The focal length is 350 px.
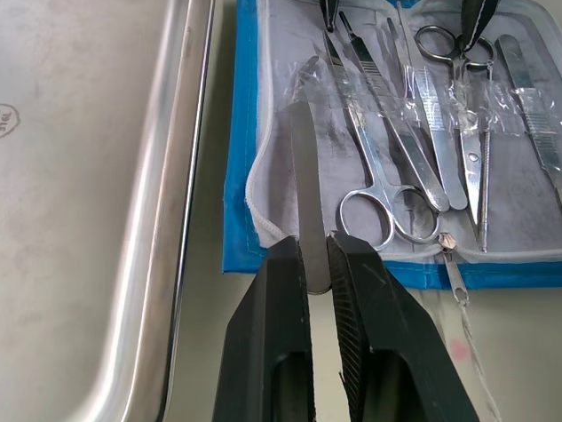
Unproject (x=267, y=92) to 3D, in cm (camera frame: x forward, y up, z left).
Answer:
(16.3, 5.5, 0.6)

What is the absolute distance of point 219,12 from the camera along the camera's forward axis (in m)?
0.196

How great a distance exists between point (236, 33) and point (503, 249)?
0.551 ft

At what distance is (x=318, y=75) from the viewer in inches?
7.00

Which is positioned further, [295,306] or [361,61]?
[361,61]

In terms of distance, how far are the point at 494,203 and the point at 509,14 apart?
0.422 ft

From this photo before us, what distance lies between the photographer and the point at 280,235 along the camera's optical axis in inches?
4.53

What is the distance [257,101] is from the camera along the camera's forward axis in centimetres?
16.1

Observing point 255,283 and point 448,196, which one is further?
point 448,196

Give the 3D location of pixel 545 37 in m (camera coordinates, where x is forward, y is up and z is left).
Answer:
(0.200, 0.100, -0.153)

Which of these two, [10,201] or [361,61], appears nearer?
[10,201]

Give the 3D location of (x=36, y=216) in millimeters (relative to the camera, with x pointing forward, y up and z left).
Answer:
(151, -2, 106)

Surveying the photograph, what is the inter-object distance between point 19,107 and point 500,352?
0.243m

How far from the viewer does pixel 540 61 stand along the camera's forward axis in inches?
7.56

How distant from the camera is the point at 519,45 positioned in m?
0.196

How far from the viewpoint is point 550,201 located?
6.26 inches

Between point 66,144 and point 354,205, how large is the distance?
5.41 inches

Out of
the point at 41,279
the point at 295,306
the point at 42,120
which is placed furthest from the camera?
the point at 42,120

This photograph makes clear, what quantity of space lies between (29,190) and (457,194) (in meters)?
0.192

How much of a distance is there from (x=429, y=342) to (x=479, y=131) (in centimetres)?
14.5

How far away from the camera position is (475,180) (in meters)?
0.158

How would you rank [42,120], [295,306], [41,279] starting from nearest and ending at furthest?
1. [295,306]
2. [41,279]
3. [42,120]

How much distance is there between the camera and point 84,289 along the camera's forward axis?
0.140m
